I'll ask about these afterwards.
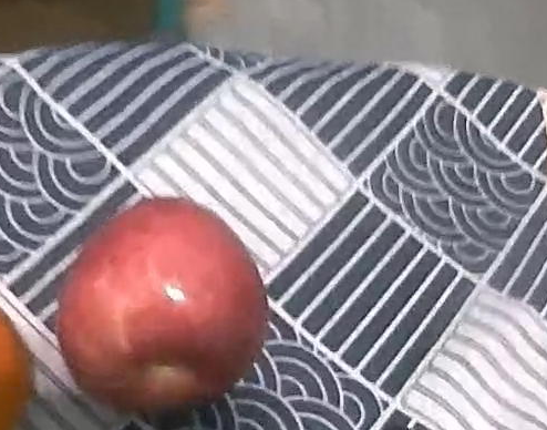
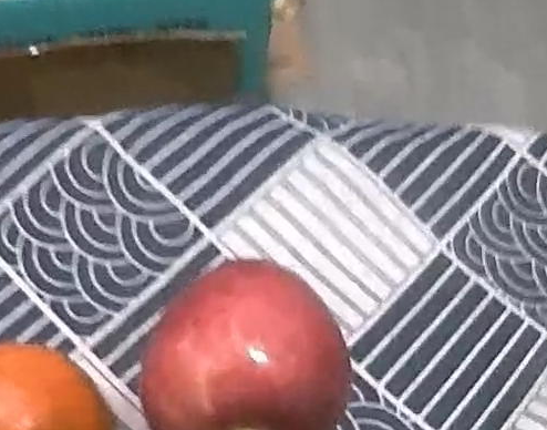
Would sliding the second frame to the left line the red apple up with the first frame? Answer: yes
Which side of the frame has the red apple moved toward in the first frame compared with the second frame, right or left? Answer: left
